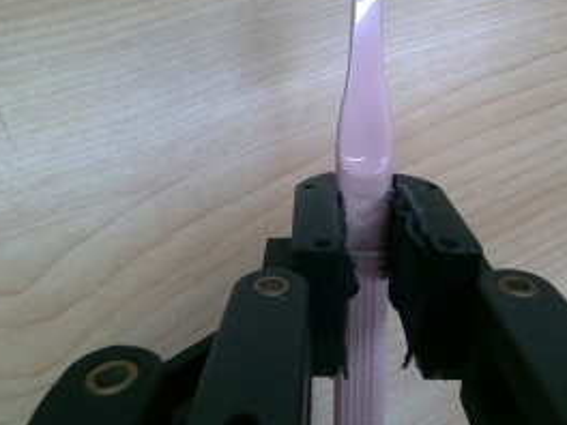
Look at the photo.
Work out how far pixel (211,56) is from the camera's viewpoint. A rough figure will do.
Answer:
15 centimetres
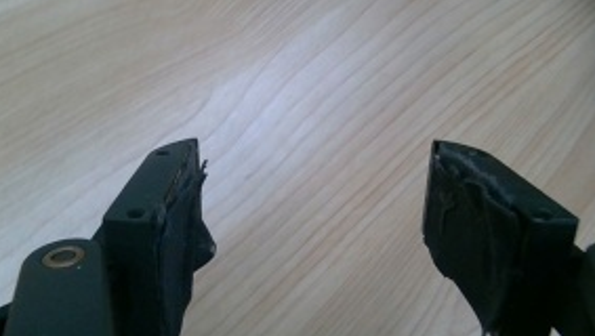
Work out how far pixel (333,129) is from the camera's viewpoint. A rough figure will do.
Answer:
19 centimetres
